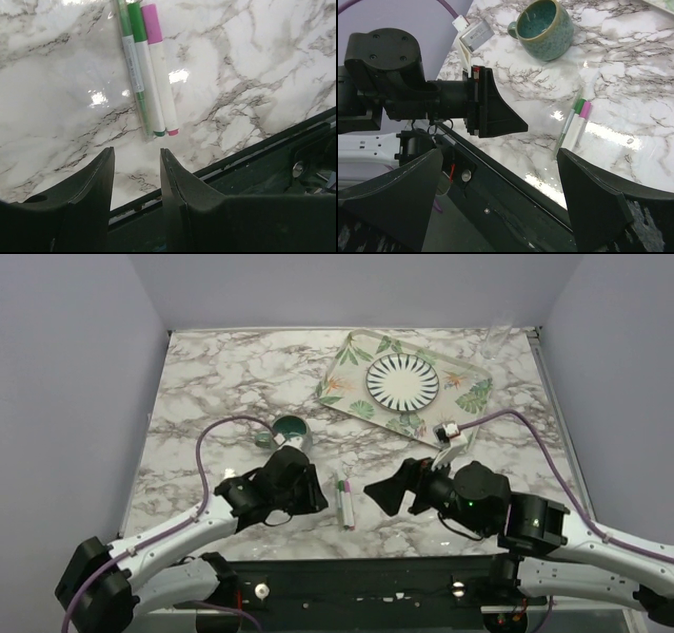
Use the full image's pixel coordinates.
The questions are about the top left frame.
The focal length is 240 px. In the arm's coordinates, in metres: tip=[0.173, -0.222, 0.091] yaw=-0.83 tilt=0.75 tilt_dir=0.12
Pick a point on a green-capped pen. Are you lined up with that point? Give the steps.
Green-capped pen: at (147, 91)
Going straight down, the gripper lands at: (99, 123)
Offset right in the image ~ 0.046 m
Offset up in the image ~ 0.027 m
Image right, in the arm's axes = (cos(yaw), sin(yaw)) = (cos(-0.83), sin(-0.83)) = (0.675, -0.738)
Image up, in the arm's axes = (-sin(yaw), cos(yaw)) = (0.738, 0.675)
Move = offset right * image right + offset up * image up = 0.046 * (0.675, -0.738) + 0.027 * (0.738, 0.675) = (0.051, -0.016) m
Goal = tip + move = (0.173, -0.222) + (0.051, -0.016) = (0.224, -0.238) m
Length of the move = sqrt(0.051**2 + (-0.016)**2) = 0.053 m
Lined up (within 0.02 m)? 0.053 >= 0.02, so no
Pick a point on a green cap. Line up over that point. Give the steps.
Green cap: at (136, 22)
Going straight down, the gripper lands at: (99, 123)
Offset right in the image ~ 0.034 m
Offset up in the image ~ 0.084 m
Image right, in the arm's axes = (cos(yaw), sin(yaw)) = (cos(-0.83), sin(-0.83)) = (0.675, -0.738)
Image up, in the arm's axes = (-sin(yaw), cos(yaw)) = (0.738, 0.675)
Move = offset right * image right + offset up * image up = 0.034 * (0.675, -0.738) + 0.084 * (0.738, 0.675) = (0.085, 0.032) m
Goal = tip + move = (0.173, -0.222) + (0.085, 0.032) = (0.258, -0.190) m
Length of the move = sqrt(0.085**2 + 0.032**2) = 0.091 m
Lined up before moving (within 0.02 m)? 0.091 >= 0.02, so no
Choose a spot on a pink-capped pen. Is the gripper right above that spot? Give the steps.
Pink-capped pen: at (162, 82)
Going straight down, the gripper lands at: (99, 123)
Offset right in the image ~ 0.059 m
Offset up in the image ~ 0.034 m
Image right, in the arm's axes = (cos(yaw), sin(yaw)) = (cos(-0.83), sin(-0.83)) = (0.675, -0.738)
Image up, in the arm's axes = (-sin(yaw), cos(yaw)) = (0.738, 0.675)
Move = offset right * image right + offset up * image up = 0.059 * (0.675, -0.738) + 0.034 * (0.738, 0.675) = (0.065, -0.021) m
Goal = tip + move = (0.173, -0.222) + (0.065, -0.021) = (0.238, -0.243) m
Length of the move = sqrt(0.065**2 + (-0.021)**2) = 0.068 m
Lined up (within 0.02 m)? 0.068 >= 0.02, so no
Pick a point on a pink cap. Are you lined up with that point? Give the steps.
Pink cap: at (151, 23)
Going straight down, the gripper lands at: (99, 123)
Offset right in the image ~ 0.047 m
Offset up in the image ~ 0.084 m
Image right, in the arm's axes = (cos(yaw), sin(yaw)) = (cos(-0.83), sin(-0.83)) = (0.675, -0.738)
Image up, in the arm's axes = (-sin(yaw), cos(yaw)) = (0.738, 0.675)
Move = offset right * image right + offset up * image up = 0.047 * (0.675, -0.738) + 0.084 * (0.738, 0.675) = (0.094, 0.022) m
Goal = tip + move = (0.173, -0.222) + (0.094, 0.022) = (0.267, -0.200) m
Length of the move = sqrt(0.094**2 + 0.022**2) = 0.097 m
Lined up (within 0.02 m)? 0.097 >= 0.02, so no
